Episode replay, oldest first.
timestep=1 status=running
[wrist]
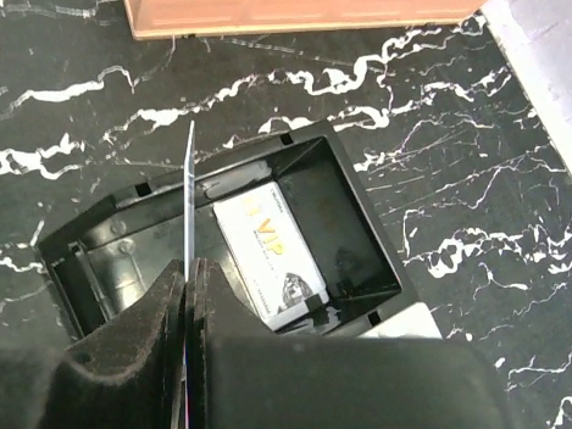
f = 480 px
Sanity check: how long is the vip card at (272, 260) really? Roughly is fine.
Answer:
9 cm
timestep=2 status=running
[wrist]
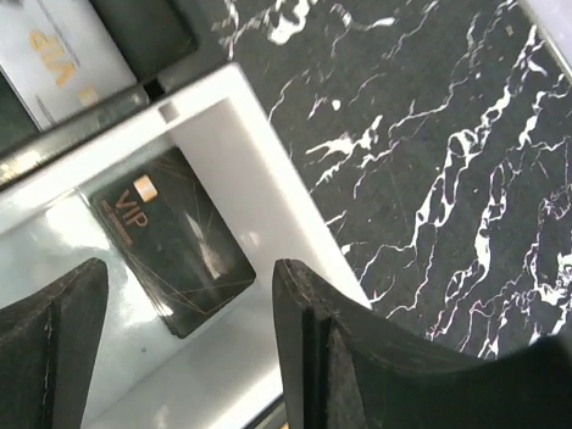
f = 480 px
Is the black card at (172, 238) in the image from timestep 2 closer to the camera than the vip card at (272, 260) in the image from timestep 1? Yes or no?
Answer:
yes
